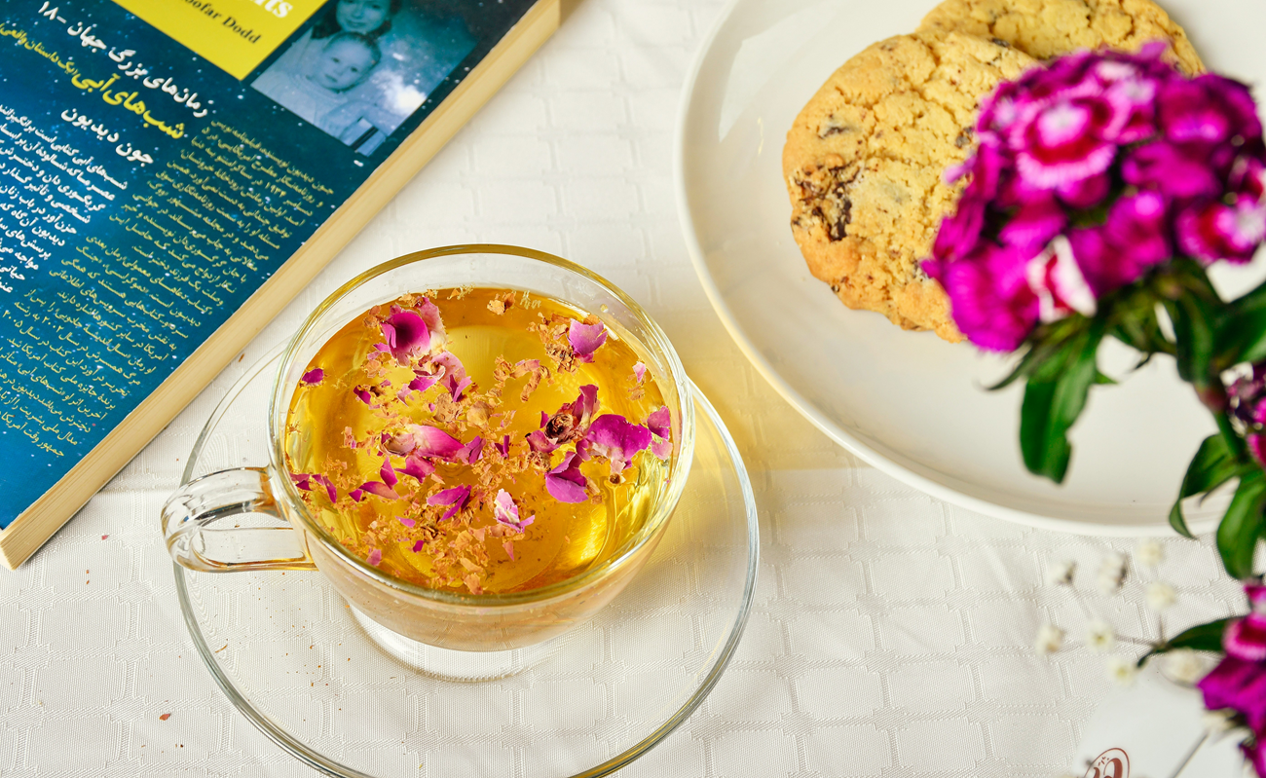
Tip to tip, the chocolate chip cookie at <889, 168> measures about 7.4 cm.
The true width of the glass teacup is 8.8 cm.
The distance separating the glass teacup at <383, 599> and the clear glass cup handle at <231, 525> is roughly 6.1 cm.
